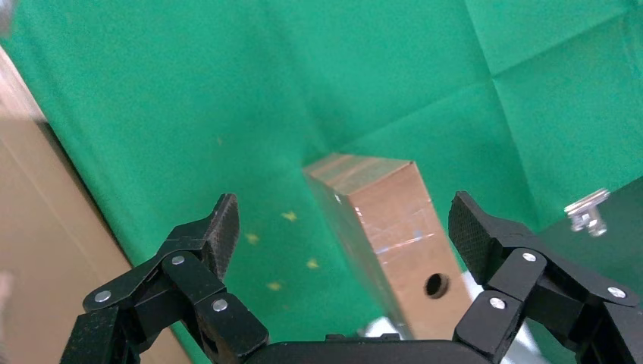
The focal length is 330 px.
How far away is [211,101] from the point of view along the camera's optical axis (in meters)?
0.389

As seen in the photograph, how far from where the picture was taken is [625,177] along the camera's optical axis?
54.6 centimetres

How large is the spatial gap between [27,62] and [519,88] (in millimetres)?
608

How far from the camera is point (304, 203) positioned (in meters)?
0.438

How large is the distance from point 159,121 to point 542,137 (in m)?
0.536

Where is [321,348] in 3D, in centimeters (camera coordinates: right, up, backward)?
(0.0, -3.5, -7.2)

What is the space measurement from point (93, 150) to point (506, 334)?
16.94 inches

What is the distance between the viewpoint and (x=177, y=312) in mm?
106

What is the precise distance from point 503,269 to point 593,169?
0.580 meters

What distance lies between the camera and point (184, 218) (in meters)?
0.409

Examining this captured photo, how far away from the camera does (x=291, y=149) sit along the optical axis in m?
0.420

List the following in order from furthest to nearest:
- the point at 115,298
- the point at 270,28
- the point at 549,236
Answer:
the point at 549,236
the point at 270,28
the point at 115,298

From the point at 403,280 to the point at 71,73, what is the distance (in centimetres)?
39.7

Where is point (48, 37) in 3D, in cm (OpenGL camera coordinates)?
(-28.6, 15.5, -34.2)

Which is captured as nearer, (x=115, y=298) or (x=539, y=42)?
(x=115, y=298)

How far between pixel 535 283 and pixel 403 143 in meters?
0.370

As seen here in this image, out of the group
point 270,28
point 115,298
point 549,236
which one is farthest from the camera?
point 549,236

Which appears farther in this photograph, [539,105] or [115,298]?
[539,105]

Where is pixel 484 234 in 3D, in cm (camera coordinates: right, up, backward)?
(6.0, -1.8, -12.3)

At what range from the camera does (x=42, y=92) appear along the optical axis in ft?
1.150

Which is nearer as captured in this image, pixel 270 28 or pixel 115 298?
pixel 115 298

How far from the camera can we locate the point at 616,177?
1.779 feet

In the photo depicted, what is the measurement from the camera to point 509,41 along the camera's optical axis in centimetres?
45.7
